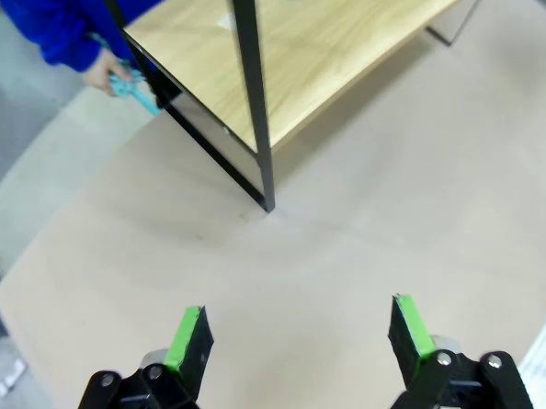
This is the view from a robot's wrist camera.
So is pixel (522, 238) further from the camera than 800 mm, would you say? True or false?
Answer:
false
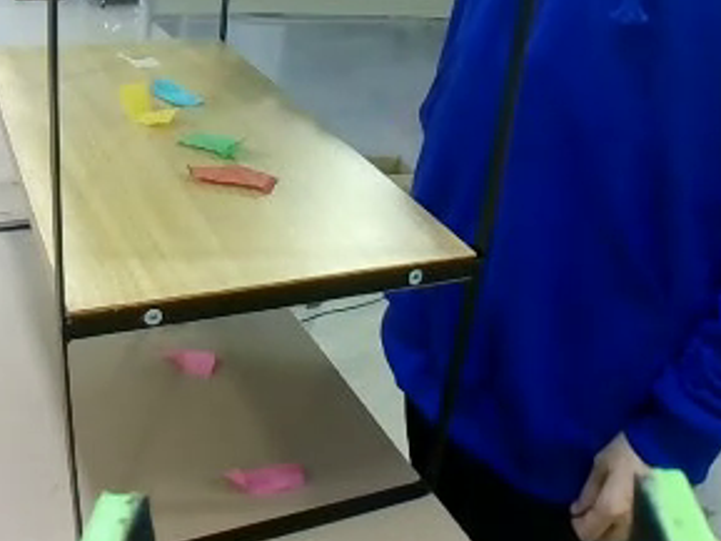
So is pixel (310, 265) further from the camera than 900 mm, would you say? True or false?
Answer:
false
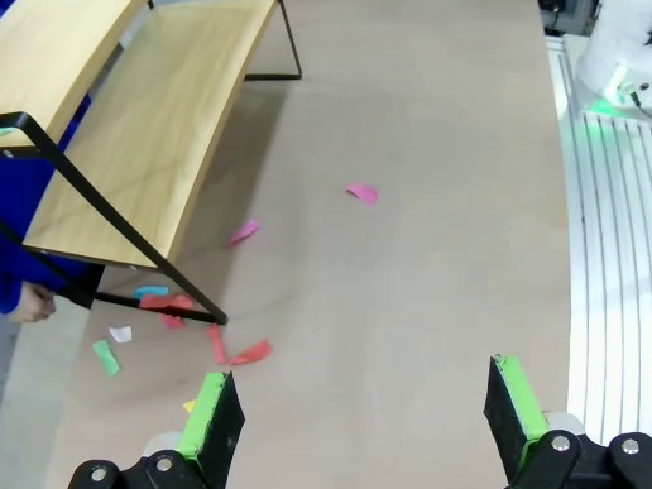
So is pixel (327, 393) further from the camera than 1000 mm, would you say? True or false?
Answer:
false
